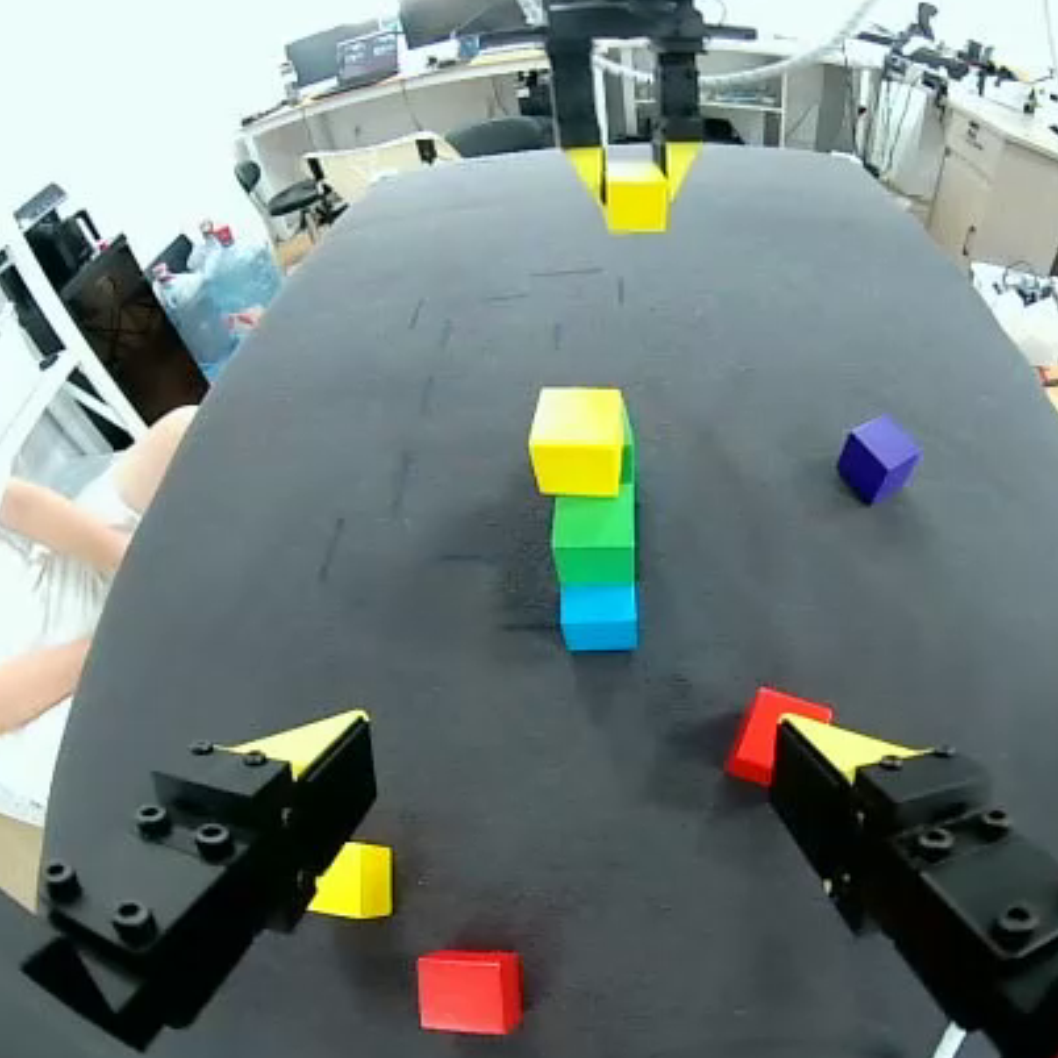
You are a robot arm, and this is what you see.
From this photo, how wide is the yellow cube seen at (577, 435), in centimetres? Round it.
approximately 3 cm
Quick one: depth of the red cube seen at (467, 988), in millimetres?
approximately 137 mm
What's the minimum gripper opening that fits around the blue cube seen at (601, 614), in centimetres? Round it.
approximately 3 cm
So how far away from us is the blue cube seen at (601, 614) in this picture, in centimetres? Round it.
approximately 22 cm
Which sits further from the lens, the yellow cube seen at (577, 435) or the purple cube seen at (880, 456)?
the purple cube
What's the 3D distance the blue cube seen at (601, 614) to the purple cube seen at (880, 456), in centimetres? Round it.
approximately 16 cm
